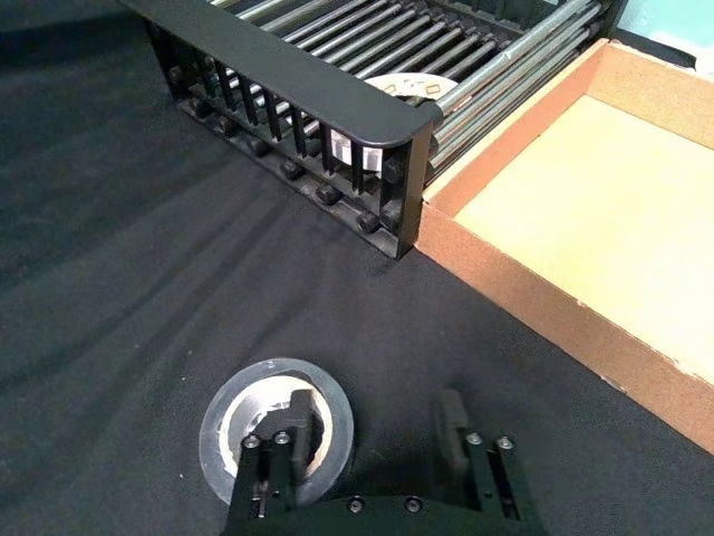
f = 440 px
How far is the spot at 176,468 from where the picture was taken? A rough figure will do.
Depth: 18 centimetres.
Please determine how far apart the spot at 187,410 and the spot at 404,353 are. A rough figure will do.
Best guess: 10 centimetres.
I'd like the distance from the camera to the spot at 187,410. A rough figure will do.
Approximately 20 centimetres.
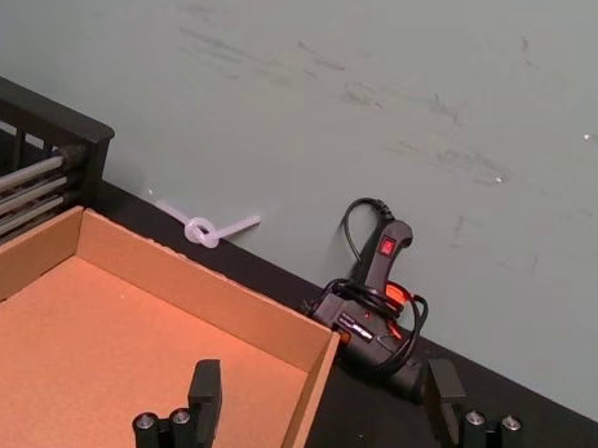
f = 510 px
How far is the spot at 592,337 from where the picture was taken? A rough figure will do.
Depth: 39 centimetres.
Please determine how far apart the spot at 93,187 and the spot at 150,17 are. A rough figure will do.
Best guess: 15 centimetres.
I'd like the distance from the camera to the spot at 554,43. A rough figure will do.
Approximately 33 centimetres.
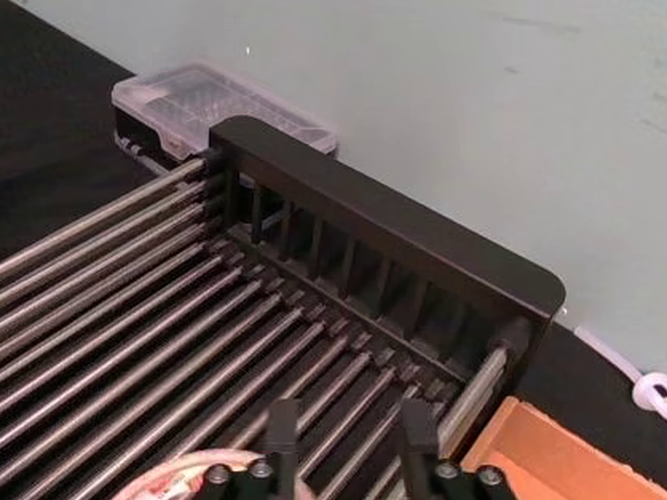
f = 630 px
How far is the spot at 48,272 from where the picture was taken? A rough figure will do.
Depth: 30 centimetres.
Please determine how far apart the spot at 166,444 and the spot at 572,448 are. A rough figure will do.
Best guess: 19 centimetres.
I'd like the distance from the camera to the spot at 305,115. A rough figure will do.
Approximately 47 centimetres.
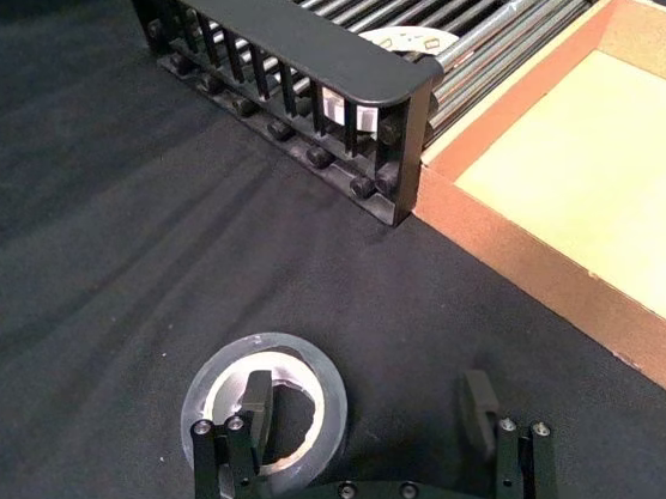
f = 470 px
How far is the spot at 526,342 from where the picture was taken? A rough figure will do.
Depth: 20 centimetres.
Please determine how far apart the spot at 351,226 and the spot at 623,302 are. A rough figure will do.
Best guess: 13 centimetres.
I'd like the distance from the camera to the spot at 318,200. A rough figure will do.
Approximately 25 centimetres.
